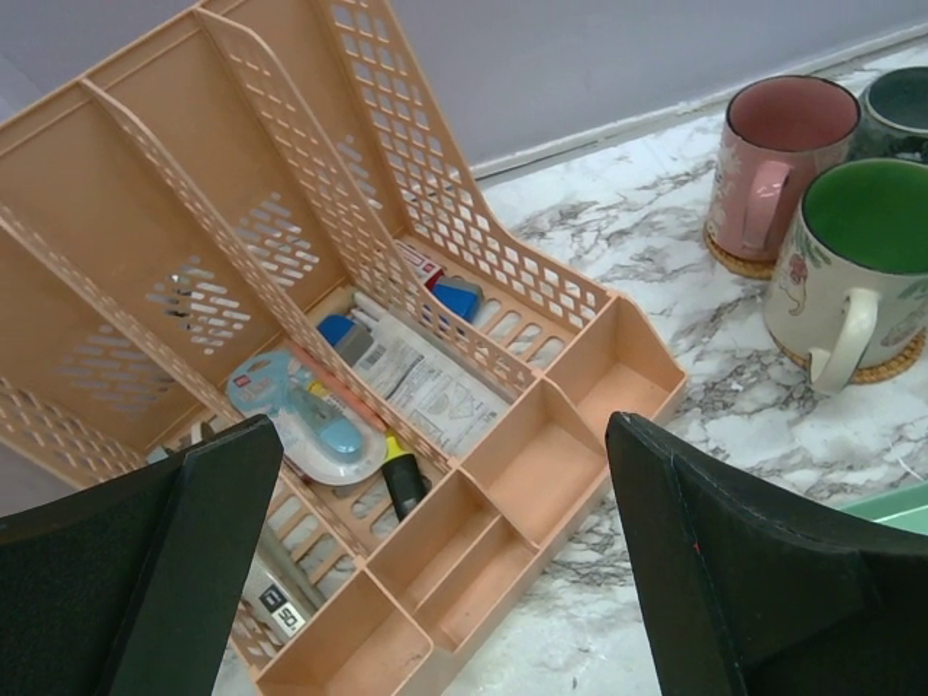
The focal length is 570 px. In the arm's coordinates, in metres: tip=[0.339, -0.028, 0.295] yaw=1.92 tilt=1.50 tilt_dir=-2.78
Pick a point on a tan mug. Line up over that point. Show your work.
Tan mug: pixel (846, 305)
Spot straight below the gripper: (543, 625)
Gap right in the picture ≈ 0.210 m
Gap up in the picture ≈ 0.153 m
Picture right, in the arm's axes = (cos(yaw), sin(yaw)) = (cos(1.92), sin(1.92)) = (-0.342, 0.940)
Picture up, in the arm's axes = (-sin(yaw), cos(yaw)) = (-0.940, -0.342)
Move = gap right × picture right + gap up × picture up = 0.210 × (-0.342, 0.940) + 0.153 × (-0.940, -0.342) = (-0.216, 0.145) m
Target = tip + move = (0.339, -0.028) + (-0.216, 0.145) = (0.123, 0.117) m
Length of the move = √((-0.216)² + 0.145²) = 0.260 m
Already lined up (within 0.02 m)? 0.260 ≥ 0.02, so no
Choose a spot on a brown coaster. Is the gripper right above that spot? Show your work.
Brown coaster: pixel (751, 268)
Spot straight below the gripper: (543, 625)
Gap right in the picture ≈ 0.201 m
Gap up in the picture ≈ 0.262 m
Picture right, in the arm's axes = (cos(yaw), sin(yaw)) = (cos(1.92), sin(1.92)) = (-0.342, 0.940)
Picture up, in the arm's axes = (-sin(yaw), cos(yaw)) = (-0.940, -0.342)
Move = gap right × picture right + gap up × picture up = 0.201 × (-0.342, 0.940) + 0.262 × (-0.940, -0.342) = (-0.315, 0.099) m
Target = tip + move = (0.339, -0.028) + (-0.315, 0.099) = (0.024, 0.071) m
Length of the move = √((-0.315)² + 0.099²) = 0.330 m
Lined up (within 0.02 m)? 0.330 ≥ 0.02, so no
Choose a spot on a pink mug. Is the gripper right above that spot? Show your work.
Pink mug: pixel (790, 123)
Spot straight below the gripper: (543, 625)
Gap right in the picture ≈ 0.228 m
Gap up in the picture ≈ 0.318 m
Picture right, in the arm's axes = (cos(yaw), sin(yaw)) = (cos(1.92), sin(1.92)) = (-0.342, 0.940)
Picture up, in the arm's axes = (-sin(yaw), cos(yaw)) = (-0.940, -0.342)
Move = gap right × picture right + gap up × picture up = 0.228 × (-0.342, 0.940) + 0.318 × (-0.940, -0.342) = (-0.377, 0.106) m
Target = tip + move = (0.339, -0.028) + (-0.377, 0.106) = (-0.038, 0.078) m
Length of the move = √((-0.377)² + 0.106²) = 0.392 m
Lined up (within 0.02 m)? 0.392 ≥ 0.02, so no
